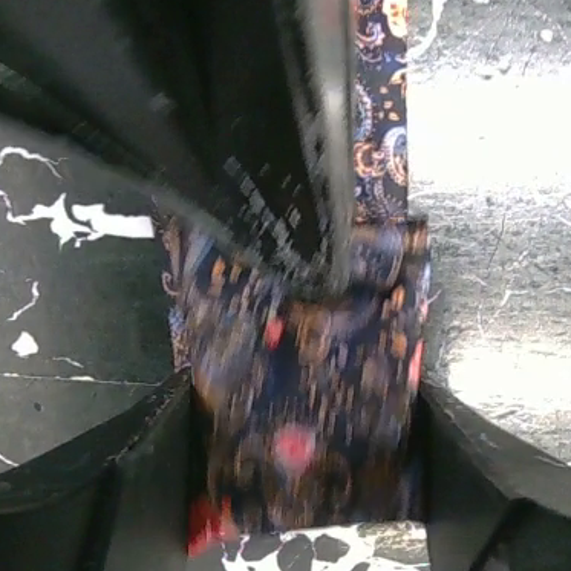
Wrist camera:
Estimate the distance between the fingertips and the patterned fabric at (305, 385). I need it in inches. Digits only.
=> 1.0
